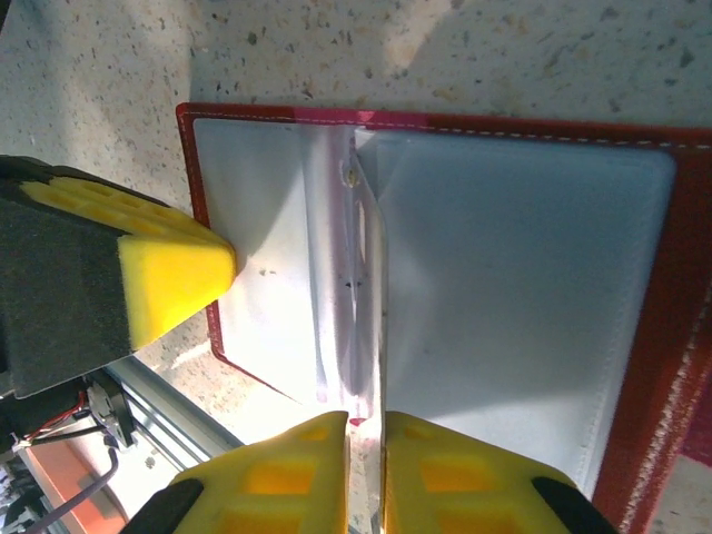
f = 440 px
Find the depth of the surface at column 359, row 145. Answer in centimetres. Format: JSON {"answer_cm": 10.7}
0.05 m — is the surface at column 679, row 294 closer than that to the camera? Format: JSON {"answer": false}
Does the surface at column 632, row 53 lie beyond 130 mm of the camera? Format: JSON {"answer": false}
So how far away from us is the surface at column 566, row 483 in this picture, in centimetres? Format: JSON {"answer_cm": 6.2}
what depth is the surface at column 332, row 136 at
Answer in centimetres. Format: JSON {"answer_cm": 11.2}
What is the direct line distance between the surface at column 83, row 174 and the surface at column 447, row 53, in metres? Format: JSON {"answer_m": 0.133}
